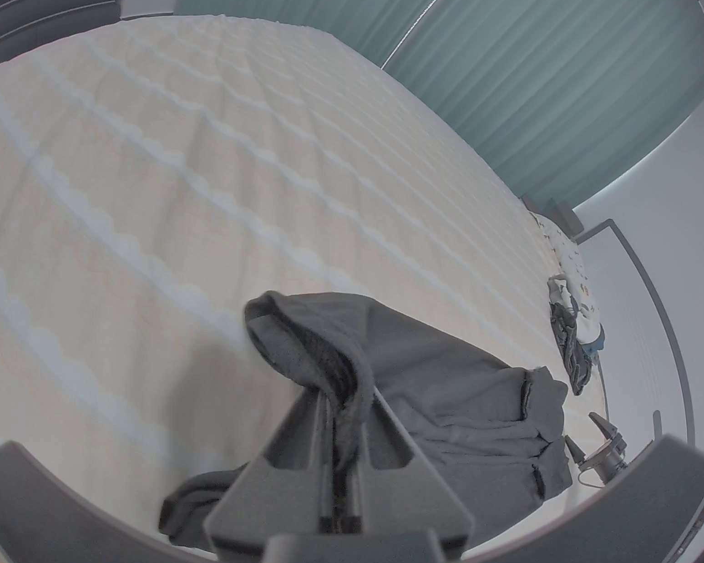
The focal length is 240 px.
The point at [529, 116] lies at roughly 1.019 m from the camera.
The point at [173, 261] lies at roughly 0.126 m from the camera.
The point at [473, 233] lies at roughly 0.427 m from the camera.
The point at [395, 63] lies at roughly 0.991 m from the camera.
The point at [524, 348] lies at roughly 0.371 m from the camera.
